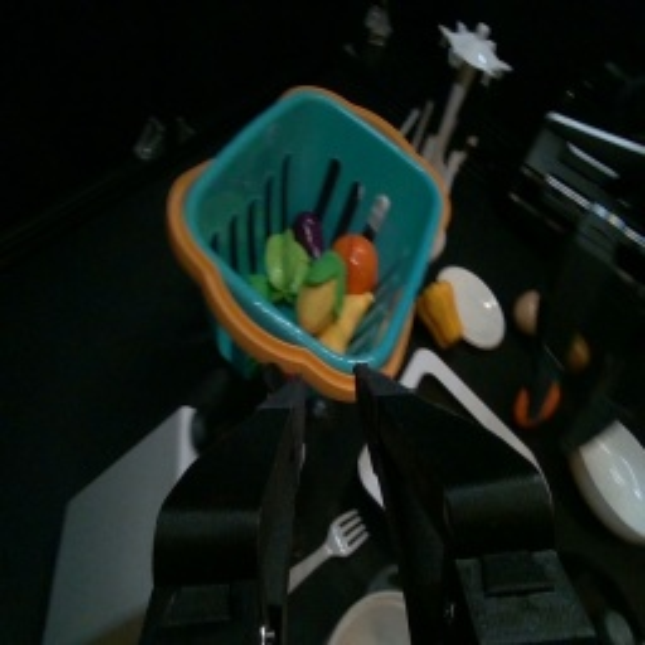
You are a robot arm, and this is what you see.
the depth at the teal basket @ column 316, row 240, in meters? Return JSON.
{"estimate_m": 0.540}
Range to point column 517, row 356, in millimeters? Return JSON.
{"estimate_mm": 568}
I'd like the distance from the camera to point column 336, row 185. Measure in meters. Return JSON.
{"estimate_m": 0.552}
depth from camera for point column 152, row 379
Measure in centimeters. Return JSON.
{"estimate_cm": 38.8}
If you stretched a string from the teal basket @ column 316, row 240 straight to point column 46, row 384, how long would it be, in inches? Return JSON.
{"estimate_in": 13.0}
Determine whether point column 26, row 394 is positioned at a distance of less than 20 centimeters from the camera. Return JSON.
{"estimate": false}
